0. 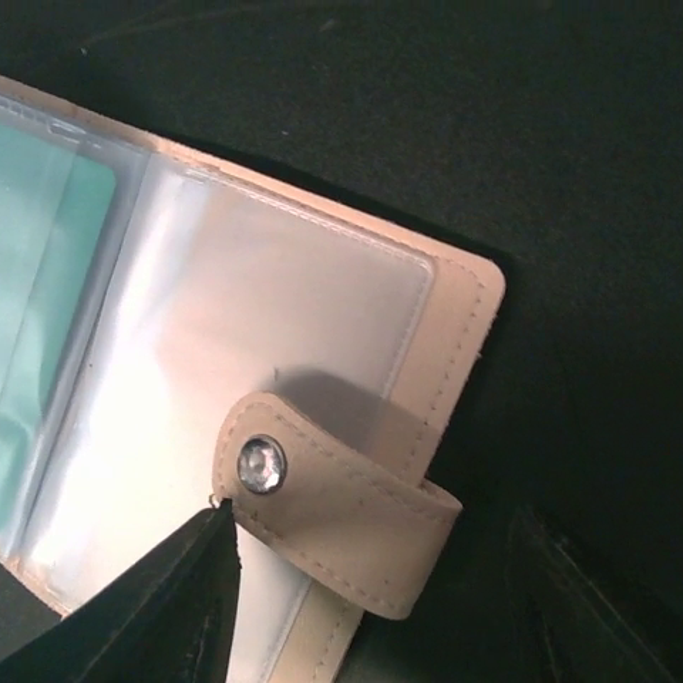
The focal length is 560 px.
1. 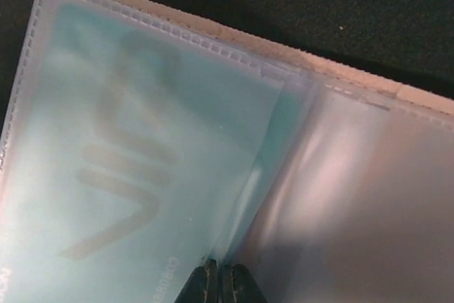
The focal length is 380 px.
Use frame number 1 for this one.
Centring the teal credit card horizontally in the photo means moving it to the right.
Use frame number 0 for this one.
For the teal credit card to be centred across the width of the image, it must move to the right.
